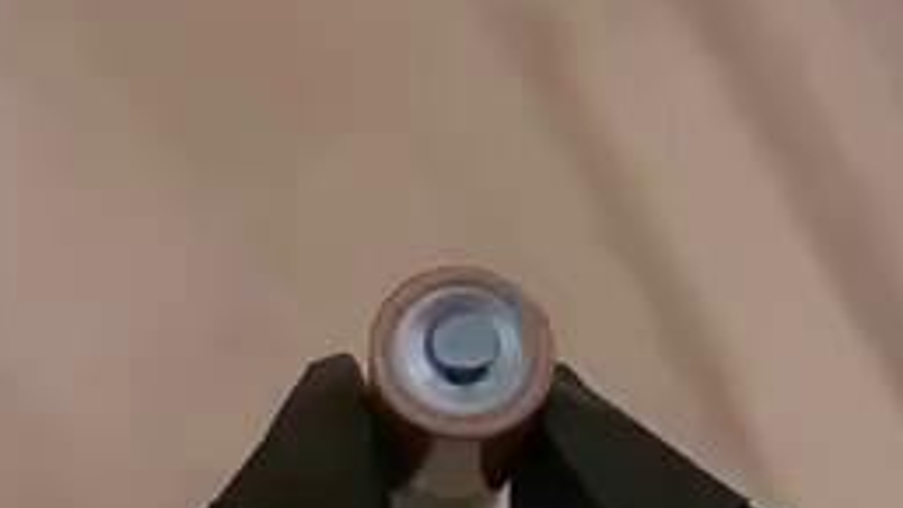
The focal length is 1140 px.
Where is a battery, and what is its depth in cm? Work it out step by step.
Pixel: (460, 338)
Edge pixels: (383, 418), (533, 418)
Span in pixels = 533 − 383 = 150 px
True span ≈ 1.2 cm
Depth = focal length × true span / span in pixels = 1140 × 1.2 / 150 = 9.1 cm
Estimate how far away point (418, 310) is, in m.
0.093
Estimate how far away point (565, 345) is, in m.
0.276
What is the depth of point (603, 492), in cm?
7.7
